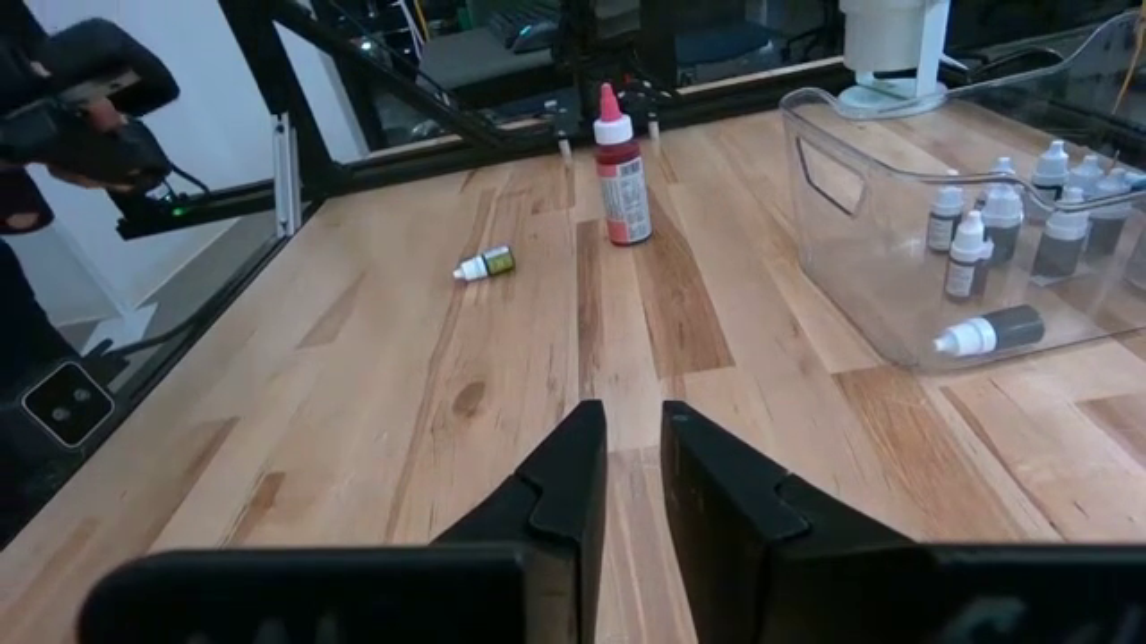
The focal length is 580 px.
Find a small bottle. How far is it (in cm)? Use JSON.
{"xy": [618, 149], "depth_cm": 42.7}
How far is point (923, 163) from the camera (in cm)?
48.8
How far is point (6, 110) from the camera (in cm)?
31.0
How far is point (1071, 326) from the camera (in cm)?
29.1
